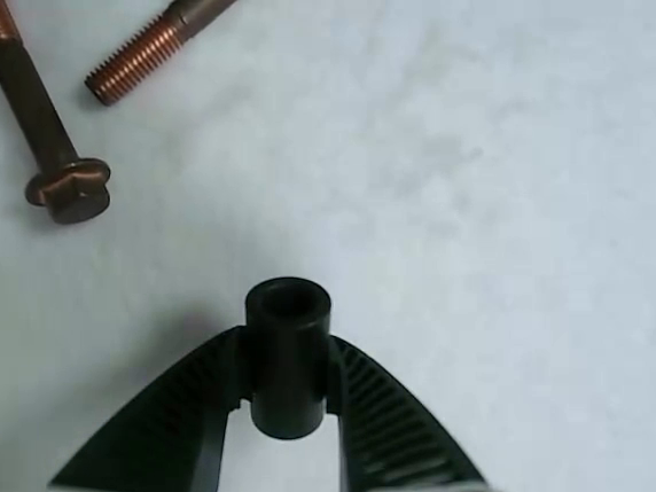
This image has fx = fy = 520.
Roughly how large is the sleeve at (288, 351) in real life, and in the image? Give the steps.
Physical span ≈ 4.1 cm
Opposite edges: (288, 278), (288, 439)
Span in the image = 439 − 278 = 161 px
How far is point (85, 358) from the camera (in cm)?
13.7
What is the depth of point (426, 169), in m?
0.152
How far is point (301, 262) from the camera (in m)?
0.146
